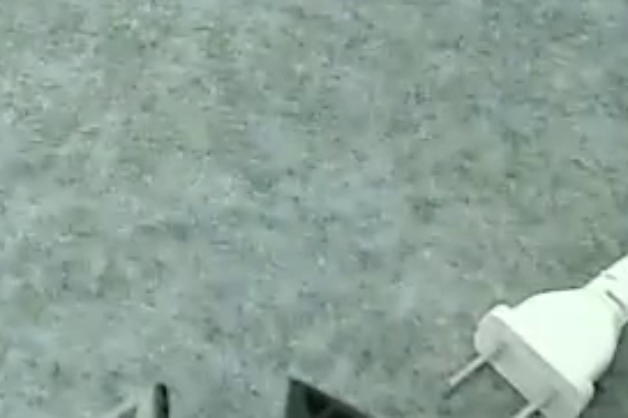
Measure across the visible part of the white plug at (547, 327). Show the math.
Real size: about 2.0 cm
Edge pixels: (515, 305), (607, 367)
Apparent size = sqrt((607 - 515)^2 + (367 - 305)^2) = 111 px
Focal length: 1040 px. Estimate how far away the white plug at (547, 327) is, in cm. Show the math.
Distance = focal length * real size / apparent size = 1040 * 2.0 / 111 = 18.7 cm
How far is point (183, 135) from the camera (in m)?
0.23
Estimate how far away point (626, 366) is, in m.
0.20
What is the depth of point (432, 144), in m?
0.23
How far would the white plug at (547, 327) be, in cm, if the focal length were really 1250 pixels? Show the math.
Distance = focal length * real size / apparent size = 1250 * 2.0 / 111 = 22.5 cm
